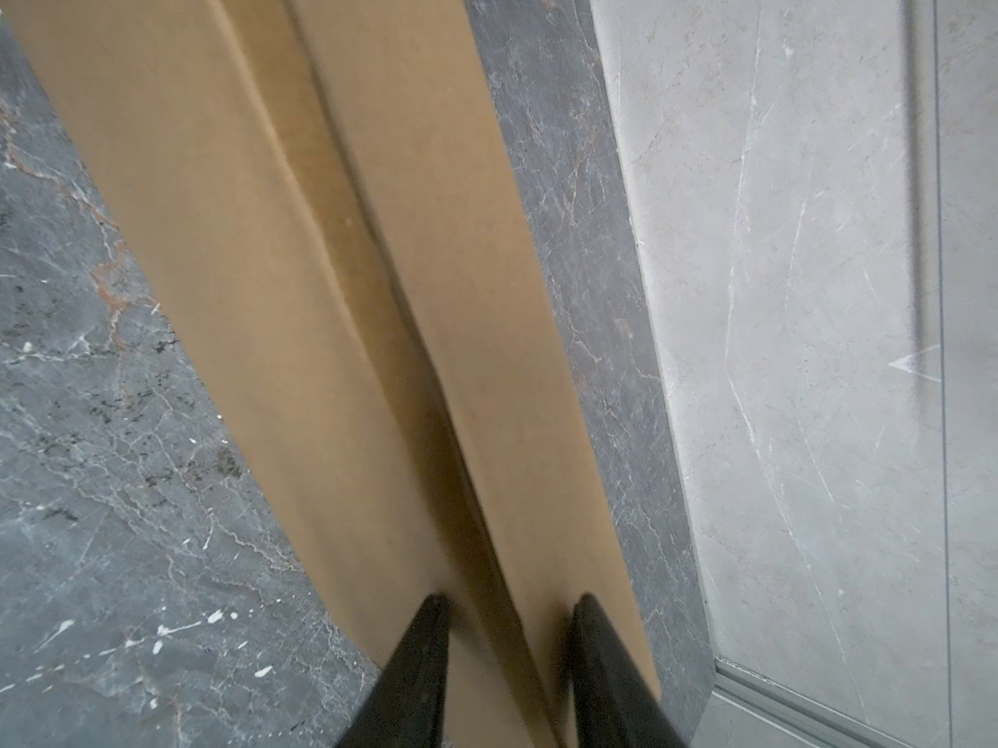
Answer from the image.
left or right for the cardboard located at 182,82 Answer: left
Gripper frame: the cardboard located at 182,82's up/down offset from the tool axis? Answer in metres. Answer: up: 0.097 m
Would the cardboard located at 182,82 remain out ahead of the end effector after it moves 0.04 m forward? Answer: no
